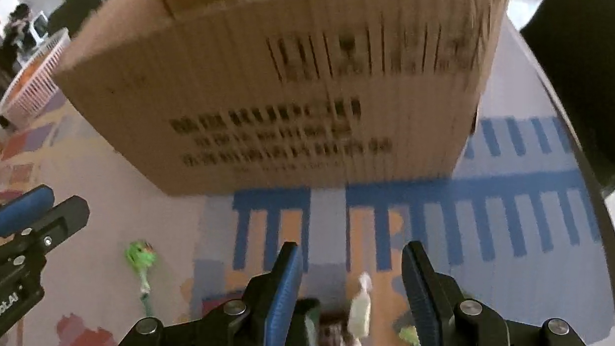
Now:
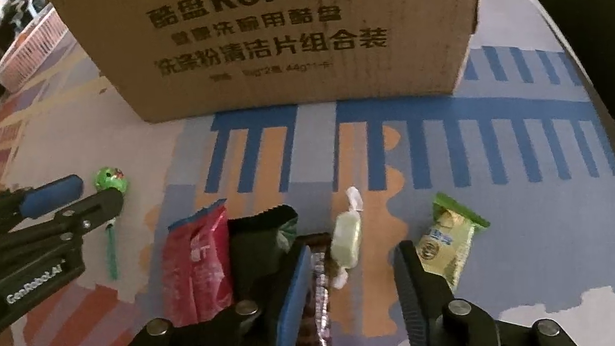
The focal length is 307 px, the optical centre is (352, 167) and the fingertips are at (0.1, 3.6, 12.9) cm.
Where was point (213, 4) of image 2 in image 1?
[232, 120]
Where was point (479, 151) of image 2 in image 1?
[472, 230]
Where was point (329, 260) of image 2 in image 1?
[345, 332]
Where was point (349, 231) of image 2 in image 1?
[362, 311]
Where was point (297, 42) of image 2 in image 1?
[311, 149]
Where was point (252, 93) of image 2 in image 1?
[269, 178]
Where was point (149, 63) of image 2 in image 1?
[171, 155]
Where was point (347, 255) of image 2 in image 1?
[361, 330]
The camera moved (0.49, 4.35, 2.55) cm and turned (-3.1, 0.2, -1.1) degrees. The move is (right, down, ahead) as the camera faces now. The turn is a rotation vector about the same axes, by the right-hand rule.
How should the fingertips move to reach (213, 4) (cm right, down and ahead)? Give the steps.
Match in image 1: (232, 120)
Lens distortion: too large to triangulate
Depth ≈ 11.8 cm
Right of the camera ≈ -6.5 cm
Down from the camera ≈ -7.6 cm
From the fingertips = (right, down, depth) - fingertips = (-6.5, -7.6, 11.8) - (0.1, 3.6, 12.9) = (-6.6, -11.2, -1.1) cm
Would the fingertips close on that exact spot? no
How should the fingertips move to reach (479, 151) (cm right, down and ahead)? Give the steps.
Match in image 1: (472, 230)
Lens distortion: too large to triangulate
Depth ≈ 16.9 cm
Right of the camera ≈ 7.5 cm
Down from the camera ≈ -0.9 cm
From the fingertips = (right, down, depth) - fingertips = (7.5, -0.9, 16.9) - (0.1, 3.6, 12.9) = (7.4, -4.5, 4.0) cm
Would the fingertips close on that exact spot? no
